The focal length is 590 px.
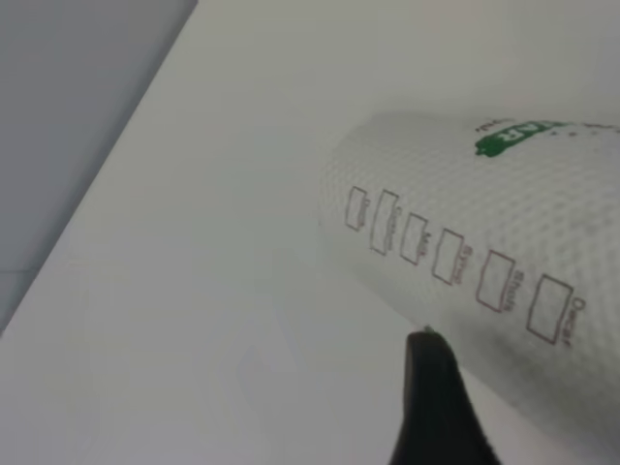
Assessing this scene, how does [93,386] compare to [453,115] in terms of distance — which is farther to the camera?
[93,386]

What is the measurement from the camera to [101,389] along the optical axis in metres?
0.410

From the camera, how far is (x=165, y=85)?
37.0 centimetres

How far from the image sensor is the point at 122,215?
39.8 cm

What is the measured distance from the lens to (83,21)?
35.5 cm

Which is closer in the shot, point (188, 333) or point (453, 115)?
point (453, 115)

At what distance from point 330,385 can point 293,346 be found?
1.13 inches

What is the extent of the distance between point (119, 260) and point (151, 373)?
81 mm

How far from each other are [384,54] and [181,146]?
14.9 cm

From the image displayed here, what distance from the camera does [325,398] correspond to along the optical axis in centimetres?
27.8

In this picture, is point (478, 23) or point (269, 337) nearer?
point (478, 23)

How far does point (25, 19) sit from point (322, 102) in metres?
0.185

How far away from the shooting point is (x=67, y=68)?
37.5 cm

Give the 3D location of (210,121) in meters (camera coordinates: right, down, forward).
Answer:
(-0.060, -0.067, 0.338)

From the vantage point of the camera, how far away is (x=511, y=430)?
21.8 centimetres

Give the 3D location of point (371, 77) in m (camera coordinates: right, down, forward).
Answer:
(0.024, -0.072, 0.263)

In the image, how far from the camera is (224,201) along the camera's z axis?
32.8 cm
